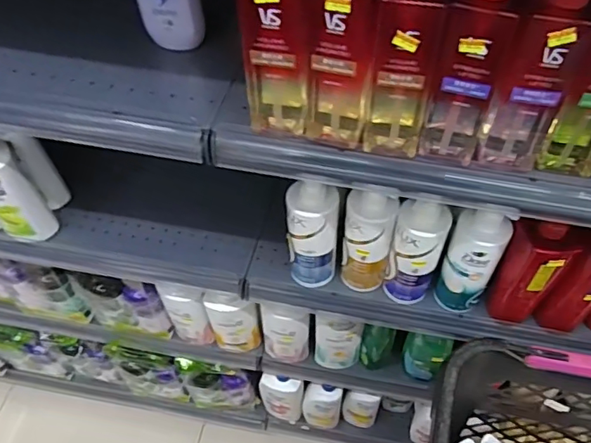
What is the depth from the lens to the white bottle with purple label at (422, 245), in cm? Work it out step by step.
Edge pixels: (430, 200), (400, 304)
Actual size across the line of sight ≈ 16.3 cm
Size in the image = √((430 − 400)² + (304 − 200)²) = 108 px
Focal length ≈ 510 px
Depth = focal length × actual size / size in the image = 510 × 16.3 / 108 = 77.0 cm
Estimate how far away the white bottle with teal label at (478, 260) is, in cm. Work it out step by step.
Edge pixels: (491, 209), (450, 311)
Actual size across the line of sight ≈ 16.7 cm
Size in the image = √((491 − 450)² + (311 − 209)²) = 110 px
Depth = focal length × actual size / size in the image = 510 × 16.7 / 110 = 77.4 cm
